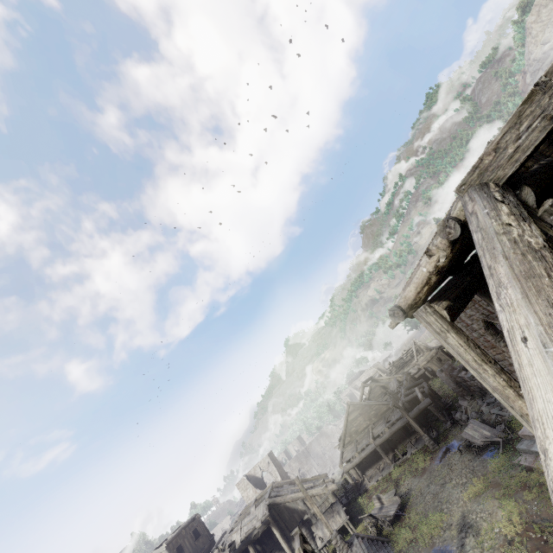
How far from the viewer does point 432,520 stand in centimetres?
1562

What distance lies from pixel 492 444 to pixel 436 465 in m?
5.14

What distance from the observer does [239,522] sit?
2480 centimetres

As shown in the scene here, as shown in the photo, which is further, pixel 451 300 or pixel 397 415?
pixel 397 415

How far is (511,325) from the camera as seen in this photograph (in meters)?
2.01

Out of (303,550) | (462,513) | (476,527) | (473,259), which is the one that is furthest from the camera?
(462,513)

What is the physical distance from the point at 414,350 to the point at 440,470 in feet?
114

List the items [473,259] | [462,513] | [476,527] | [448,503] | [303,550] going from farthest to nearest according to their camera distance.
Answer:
[448,503] > [462,513] > [476,527] > [303,550] > [473,259]

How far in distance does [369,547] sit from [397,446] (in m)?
13.9

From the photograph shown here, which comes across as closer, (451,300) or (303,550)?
(451,300)

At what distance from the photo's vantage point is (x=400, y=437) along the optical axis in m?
28.5

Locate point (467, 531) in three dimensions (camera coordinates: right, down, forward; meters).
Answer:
(9.44, 12.60, 13.64)

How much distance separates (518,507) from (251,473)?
4448 centimetres

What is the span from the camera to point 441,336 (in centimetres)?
477

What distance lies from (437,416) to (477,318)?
12627 mm

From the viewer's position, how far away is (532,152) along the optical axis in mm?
3158

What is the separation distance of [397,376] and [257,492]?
27.5m

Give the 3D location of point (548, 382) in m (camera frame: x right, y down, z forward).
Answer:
(1.54, 0.60, 1.57)

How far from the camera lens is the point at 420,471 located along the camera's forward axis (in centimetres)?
2208

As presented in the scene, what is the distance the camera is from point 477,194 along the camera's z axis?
11.1ft

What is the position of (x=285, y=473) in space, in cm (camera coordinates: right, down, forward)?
(153, 3308, 4653)

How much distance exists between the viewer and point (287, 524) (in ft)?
80.5

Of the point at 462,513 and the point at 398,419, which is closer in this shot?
the point at 462,513
